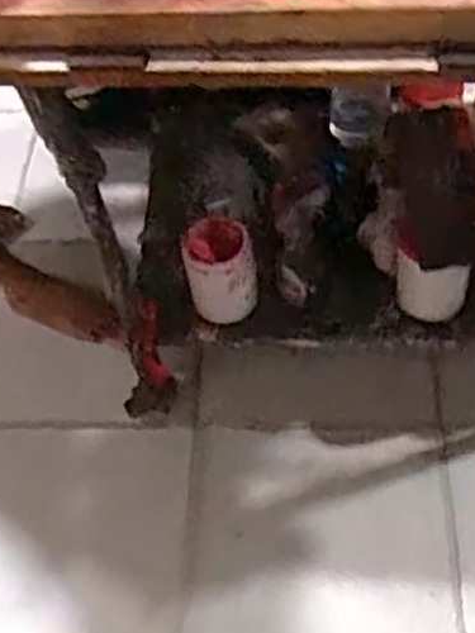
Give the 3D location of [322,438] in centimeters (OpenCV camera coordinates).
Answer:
(13.8, 19.8, 145.6)

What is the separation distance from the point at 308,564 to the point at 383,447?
0.23 m

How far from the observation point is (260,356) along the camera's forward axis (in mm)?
1428

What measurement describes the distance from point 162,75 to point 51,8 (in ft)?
0.43

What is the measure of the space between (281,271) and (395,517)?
423 mm

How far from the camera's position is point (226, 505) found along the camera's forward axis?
139.2cm

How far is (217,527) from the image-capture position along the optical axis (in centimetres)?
137.9

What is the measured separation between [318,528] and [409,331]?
1.094ft

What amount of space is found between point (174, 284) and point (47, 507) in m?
0.41

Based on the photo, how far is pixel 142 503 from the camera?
1.42 meters

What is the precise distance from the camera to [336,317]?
1.40m

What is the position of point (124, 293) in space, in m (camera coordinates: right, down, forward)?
(-0.188, -0.039, 1.480)

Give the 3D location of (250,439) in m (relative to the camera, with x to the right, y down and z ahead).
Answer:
(0.020, 0.198, 1.436)

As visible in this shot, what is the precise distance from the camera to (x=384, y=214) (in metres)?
1.45

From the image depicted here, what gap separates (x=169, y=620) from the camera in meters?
1.31

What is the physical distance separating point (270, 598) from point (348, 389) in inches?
14.27

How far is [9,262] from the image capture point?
161.0 cm

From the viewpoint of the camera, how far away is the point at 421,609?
1.30 m
